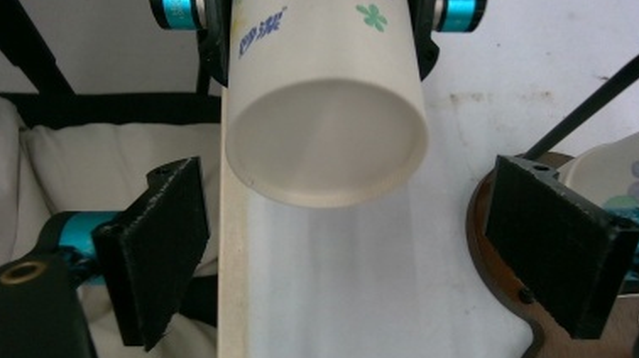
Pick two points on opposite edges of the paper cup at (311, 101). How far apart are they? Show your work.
Physical size ≈ 4.8 cm
Opposite edges: (229, 101), (421, 101)
Size in pixels = 421 - 229 = 192 px
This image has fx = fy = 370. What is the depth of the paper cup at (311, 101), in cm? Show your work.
Depth = focal length * physical size / size in pixels = 370 * 4.8 / 192 = 9.2 cm
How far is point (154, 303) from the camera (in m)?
0.077
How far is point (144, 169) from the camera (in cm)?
35.5
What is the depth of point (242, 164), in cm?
10.3
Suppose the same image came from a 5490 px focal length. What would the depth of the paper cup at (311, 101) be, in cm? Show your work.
Depth = focal length * physical size / size in pixels = 5490 * 4.8 / 192 = 137.2 cm
